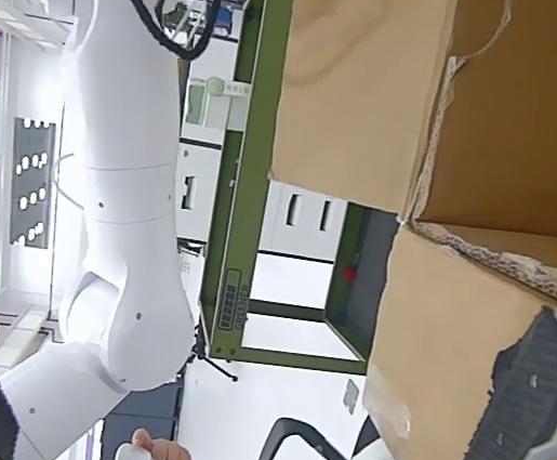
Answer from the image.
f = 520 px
Point (422, 222) has a depth from the camera of twenty-nine centimetres.
Point (403, 307) sits twenty-eight centimetres from the camera.
The scene depth at point (24, 100) is six hundred sixty-nine centimetres.
From where the picture was taken, point (95, 152) is about thirty-seven centimetres away.
